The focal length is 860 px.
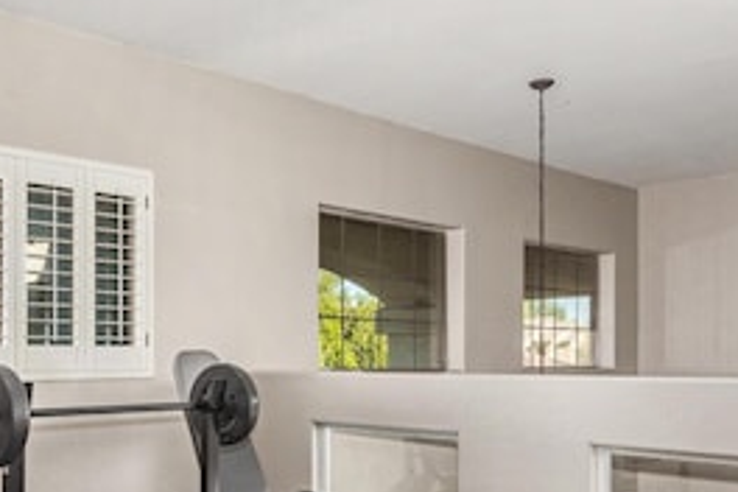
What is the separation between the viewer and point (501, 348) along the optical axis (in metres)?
6.78

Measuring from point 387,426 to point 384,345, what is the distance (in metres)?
1.98

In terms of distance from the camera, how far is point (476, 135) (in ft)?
21.3

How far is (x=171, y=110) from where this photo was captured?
4.73 m

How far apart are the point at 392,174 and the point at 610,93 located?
1397mm

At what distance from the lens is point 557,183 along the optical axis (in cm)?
746

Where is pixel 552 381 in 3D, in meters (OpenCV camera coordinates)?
(0.76, 0.59, 3.77)

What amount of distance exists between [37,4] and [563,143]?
13.2 feet

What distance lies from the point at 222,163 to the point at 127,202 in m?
0.70

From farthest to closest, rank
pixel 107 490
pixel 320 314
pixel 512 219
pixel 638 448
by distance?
pixel 512 219, pixel 320 314, pixel 107 490, pixel 638 448

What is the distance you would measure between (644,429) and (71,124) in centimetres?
296

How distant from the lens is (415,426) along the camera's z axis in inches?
164

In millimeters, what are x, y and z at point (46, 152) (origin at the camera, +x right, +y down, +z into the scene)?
(-1575, -454, 4108)

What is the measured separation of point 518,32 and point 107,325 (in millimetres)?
2521

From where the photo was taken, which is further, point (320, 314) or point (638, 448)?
point (320, 314)

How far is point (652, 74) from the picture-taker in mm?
5294

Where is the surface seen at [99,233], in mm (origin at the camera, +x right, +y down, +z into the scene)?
(-1381, -64, 4296)

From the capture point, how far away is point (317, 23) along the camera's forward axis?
4391mm

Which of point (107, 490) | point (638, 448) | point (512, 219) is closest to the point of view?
point (638, 448)

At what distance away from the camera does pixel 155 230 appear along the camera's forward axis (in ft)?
14.9

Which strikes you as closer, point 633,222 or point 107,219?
point 107,219

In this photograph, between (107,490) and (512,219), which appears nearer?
(107,490)

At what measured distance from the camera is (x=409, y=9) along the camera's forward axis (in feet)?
14.1
